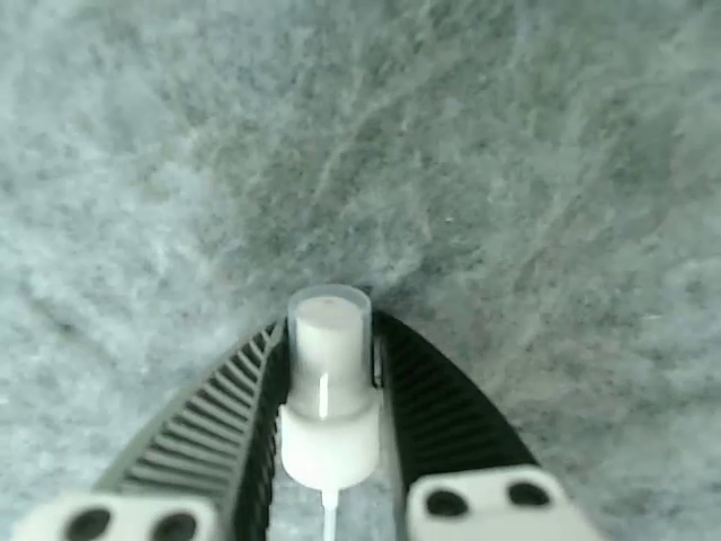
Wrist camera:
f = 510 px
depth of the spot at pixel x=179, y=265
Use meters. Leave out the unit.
0.111
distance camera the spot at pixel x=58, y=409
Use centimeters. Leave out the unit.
13.1
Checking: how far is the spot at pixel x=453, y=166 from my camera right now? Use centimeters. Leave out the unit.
10.1
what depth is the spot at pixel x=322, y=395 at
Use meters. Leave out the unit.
0.111
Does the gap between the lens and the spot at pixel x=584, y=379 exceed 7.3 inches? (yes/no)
no
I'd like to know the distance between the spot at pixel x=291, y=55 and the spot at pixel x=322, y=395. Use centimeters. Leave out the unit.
6.9
